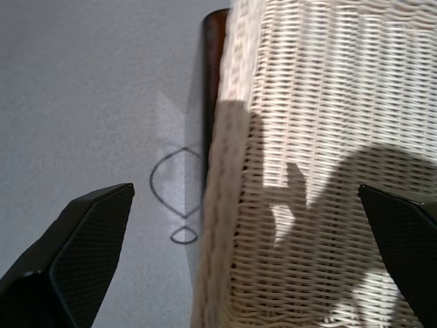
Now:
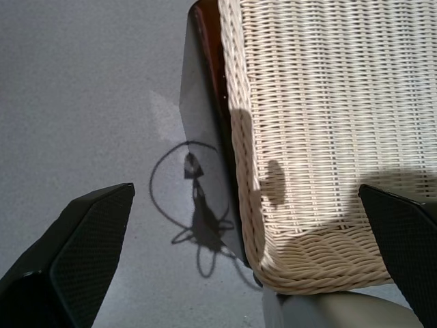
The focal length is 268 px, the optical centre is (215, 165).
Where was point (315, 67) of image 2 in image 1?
[335, 120]
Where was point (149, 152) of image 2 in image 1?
[144, 156]
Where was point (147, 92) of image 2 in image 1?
[155, 93]
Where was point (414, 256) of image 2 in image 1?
on the gripper
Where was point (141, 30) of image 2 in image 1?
[163, 27]
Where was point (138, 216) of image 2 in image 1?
hidden
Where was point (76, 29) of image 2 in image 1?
[97, 12]
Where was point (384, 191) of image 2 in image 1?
on the gripper
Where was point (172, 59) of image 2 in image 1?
[189, 64]
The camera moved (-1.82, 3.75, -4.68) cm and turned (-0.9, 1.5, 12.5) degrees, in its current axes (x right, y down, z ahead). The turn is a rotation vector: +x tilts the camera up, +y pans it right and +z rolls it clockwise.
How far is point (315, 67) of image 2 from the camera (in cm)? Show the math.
Same point in image 1: (335, 120)
Lens distortion: small
With the camera's turn undone = (335, 120) rotated by (0.9, -1.5, -12.5) degrees = (314, 92)
Shift in y = 92 - 67 = 25 px
Pixels from centre = 92 - 165 = -73 px
Depth = (focal length * move down - pixels from centre * move ahead) / shift = (268 * 3.75 - (-73) * (-4.68)) / 25 = (1005 - 341.64) / 25 = 663.36 / 25 = 26.5 cm
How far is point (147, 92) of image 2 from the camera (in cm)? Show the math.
Same point in image 1: (155, 93)
Lens distortion: small
With the camera's turn undone = (155, 93) rotated by (0.9, -1.5, -12.5) degrees = (133, 104)
Shift in x = 133 - 147 = -14 px
Pixels from centre = 133 - 215 = -82 px
Depth = (focal length * move right - pixels from centre * move ahead) / shift = (268 * (-1.82) - (-82) * (-4.68)) / (-14) = (-487.76 - 383.76) / (-14) = -871.52 / (-14) = 62.3 cm
